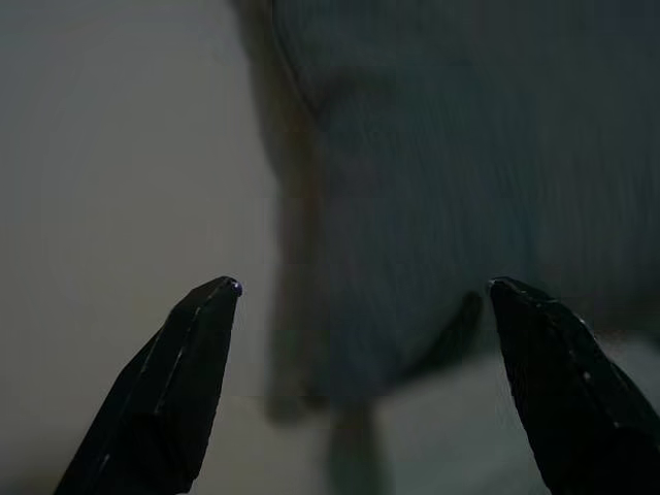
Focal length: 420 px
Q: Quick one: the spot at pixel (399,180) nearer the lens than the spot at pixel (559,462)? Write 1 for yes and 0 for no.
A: 0
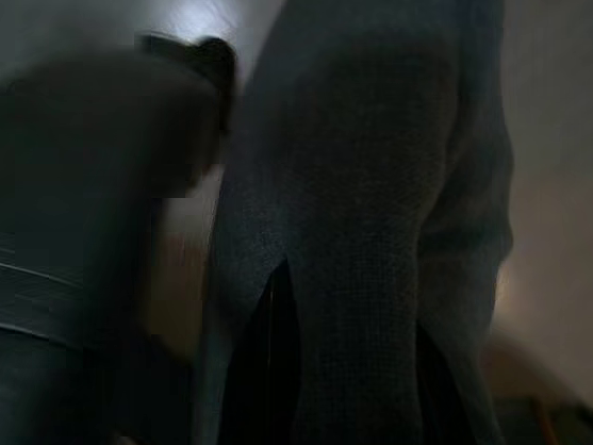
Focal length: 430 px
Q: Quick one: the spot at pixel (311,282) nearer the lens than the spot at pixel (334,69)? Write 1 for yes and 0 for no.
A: 1
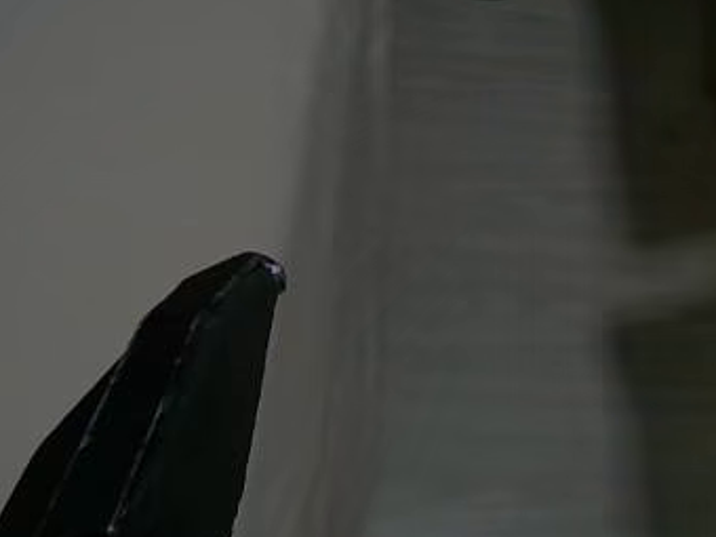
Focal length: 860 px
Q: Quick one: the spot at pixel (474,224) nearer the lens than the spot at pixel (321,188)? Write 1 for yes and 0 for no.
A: 0
